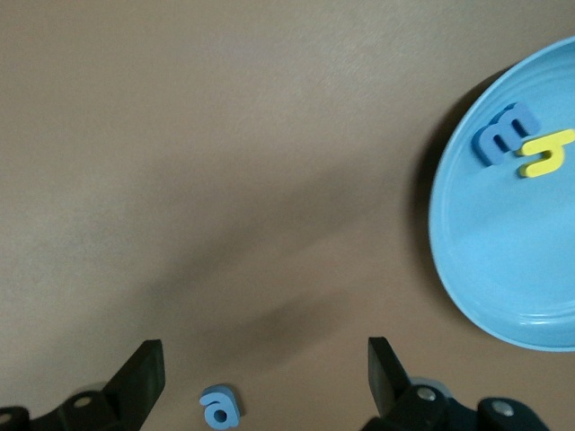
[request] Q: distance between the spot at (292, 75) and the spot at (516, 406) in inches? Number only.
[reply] 7.5
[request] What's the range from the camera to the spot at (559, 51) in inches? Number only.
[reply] 7.7
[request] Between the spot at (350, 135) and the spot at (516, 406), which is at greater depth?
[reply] spot at (350, 135)
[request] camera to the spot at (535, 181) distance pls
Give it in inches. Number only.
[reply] 8.9
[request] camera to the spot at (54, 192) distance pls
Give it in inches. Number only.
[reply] 8.8
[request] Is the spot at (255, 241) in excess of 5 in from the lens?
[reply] yes
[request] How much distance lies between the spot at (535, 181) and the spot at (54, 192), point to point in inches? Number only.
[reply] 12.4
